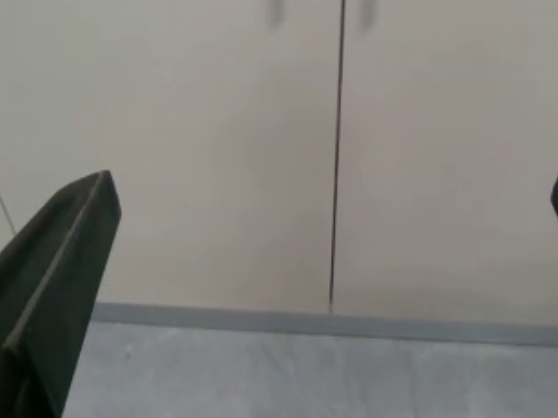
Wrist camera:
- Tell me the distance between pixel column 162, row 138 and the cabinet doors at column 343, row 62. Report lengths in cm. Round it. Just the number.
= 21
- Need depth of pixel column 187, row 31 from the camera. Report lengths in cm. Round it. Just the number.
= 55
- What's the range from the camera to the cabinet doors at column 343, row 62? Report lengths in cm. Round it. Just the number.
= 55
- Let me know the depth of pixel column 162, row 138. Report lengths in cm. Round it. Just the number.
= 63
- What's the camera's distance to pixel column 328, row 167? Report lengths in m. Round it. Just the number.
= 0.63
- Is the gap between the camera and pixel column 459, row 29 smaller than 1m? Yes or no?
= Yes
